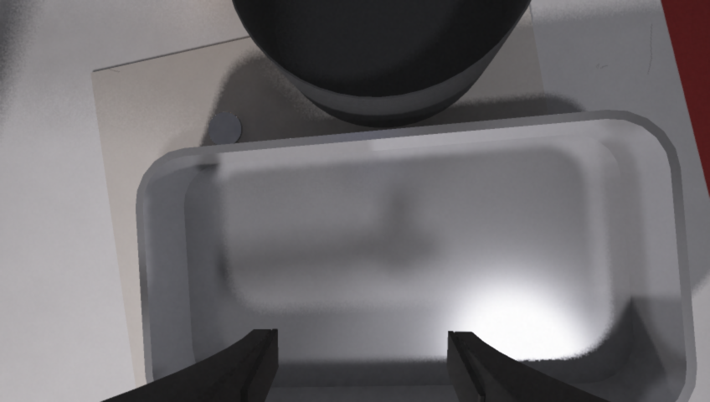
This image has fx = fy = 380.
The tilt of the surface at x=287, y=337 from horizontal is 0°.
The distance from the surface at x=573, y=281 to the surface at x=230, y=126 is 25.1cm.
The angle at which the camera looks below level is 83°.
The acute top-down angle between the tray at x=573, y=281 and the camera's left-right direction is 4°.
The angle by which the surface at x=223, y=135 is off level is 0°.
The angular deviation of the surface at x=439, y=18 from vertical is 90°.
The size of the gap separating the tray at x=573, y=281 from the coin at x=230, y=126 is 0.8cm.
